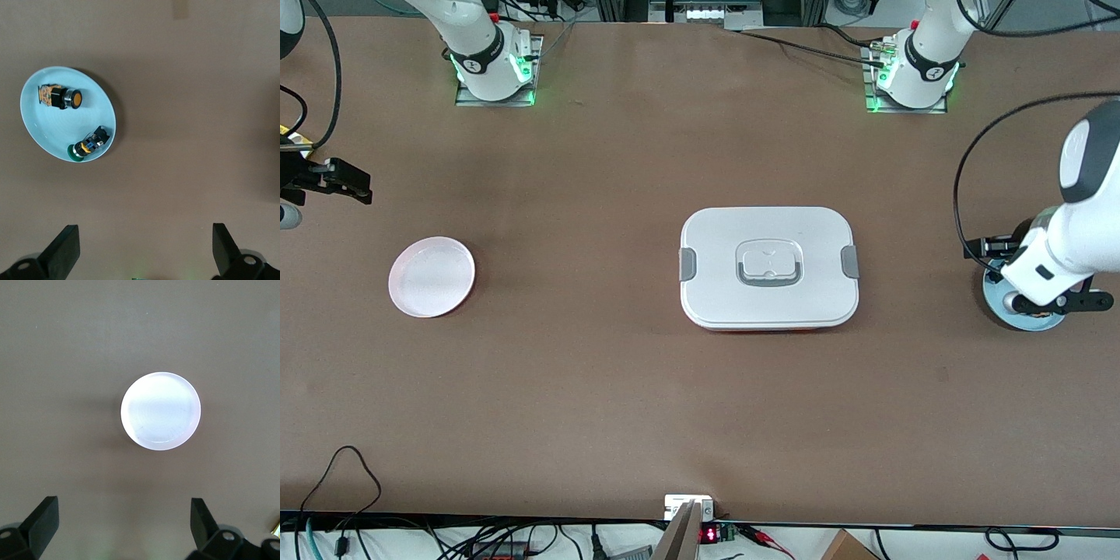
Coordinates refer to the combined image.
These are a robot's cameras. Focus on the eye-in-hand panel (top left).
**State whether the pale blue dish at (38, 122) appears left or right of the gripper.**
left

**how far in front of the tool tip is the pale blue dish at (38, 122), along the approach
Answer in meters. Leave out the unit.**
0.287

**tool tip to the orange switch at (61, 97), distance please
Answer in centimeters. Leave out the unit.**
30.9

